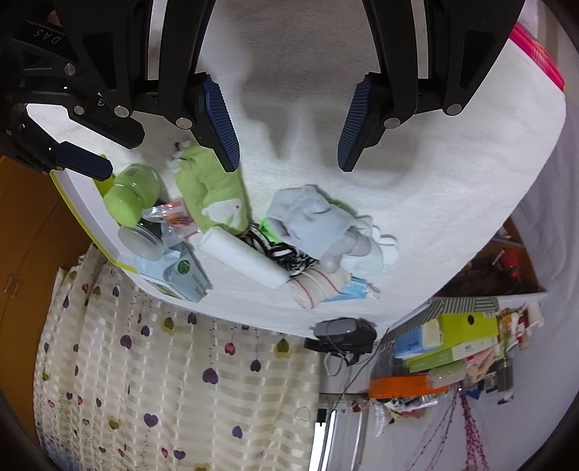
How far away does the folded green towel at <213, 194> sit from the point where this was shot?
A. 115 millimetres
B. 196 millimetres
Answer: B.
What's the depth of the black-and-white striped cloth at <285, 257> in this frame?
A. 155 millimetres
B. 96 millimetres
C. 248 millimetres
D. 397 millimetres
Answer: C.
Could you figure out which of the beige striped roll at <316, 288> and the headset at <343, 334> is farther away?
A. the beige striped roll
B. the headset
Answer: B.
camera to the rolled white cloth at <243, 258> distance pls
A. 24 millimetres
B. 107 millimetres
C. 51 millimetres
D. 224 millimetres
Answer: D.
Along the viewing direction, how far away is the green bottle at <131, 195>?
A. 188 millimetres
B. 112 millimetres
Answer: A.
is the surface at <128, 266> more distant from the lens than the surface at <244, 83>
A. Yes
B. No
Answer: A.
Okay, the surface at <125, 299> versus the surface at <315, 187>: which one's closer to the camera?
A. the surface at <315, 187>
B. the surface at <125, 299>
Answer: A.
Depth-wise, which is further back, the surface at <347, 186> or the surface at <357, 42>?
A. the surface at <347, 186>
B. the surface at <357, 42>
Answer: A.
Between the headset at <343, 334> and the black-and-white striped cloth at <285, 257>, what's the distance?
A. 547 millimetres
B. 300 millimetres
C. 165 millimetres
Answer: B.
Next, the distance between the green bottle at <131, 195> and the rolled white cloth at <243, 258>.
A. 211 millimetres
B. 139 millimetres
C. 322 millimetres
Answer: B.
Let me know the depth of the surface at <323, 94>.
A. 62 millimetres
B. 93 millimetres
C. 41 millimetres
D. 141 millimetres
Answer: D.
